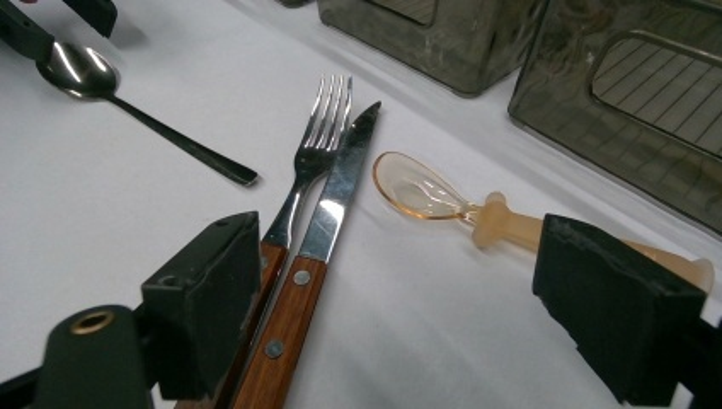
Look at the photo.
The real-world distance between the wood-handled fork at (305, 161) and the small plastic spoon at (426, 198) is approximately 63 millimeters.
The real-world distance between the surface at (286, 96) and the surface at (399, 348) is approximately 162 millimeters.
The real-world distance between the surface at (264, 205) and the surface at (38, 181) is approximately 122 millimeters.
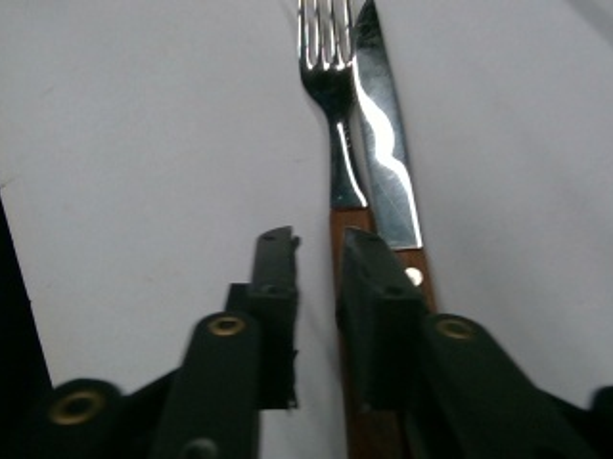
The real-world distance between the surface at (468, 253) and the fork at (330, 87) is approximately 80 millimeters.
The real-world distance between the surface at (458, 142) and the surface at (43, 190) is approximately 157 millimeters.
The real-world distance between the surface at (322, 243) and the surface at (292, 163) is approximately 33 millimeters.
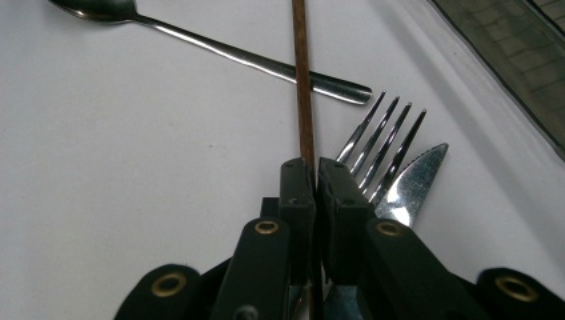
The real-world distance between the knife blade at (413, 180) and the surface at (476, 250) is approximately 33 millimeters.
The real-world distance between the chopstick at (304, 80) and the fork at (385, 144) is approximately 47 millimeters.
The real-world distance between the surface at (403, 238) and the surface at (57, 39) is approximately 188 millimeters.
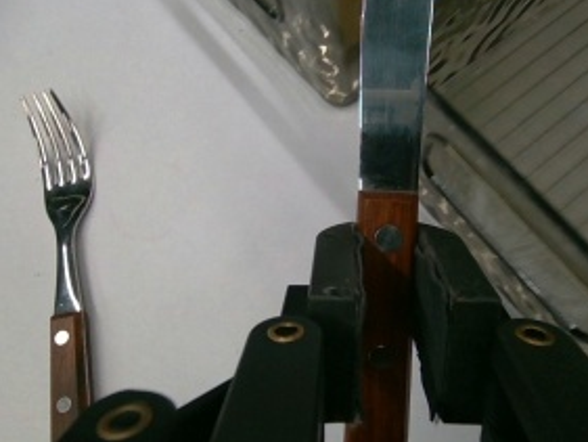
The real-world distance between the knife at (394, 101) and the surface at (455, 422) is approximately 59 millimeters.
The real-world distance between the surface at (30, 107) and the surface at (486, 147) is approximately 228 millimeters.
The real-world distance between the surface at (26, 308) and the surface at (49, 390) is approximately 38 millimeters.
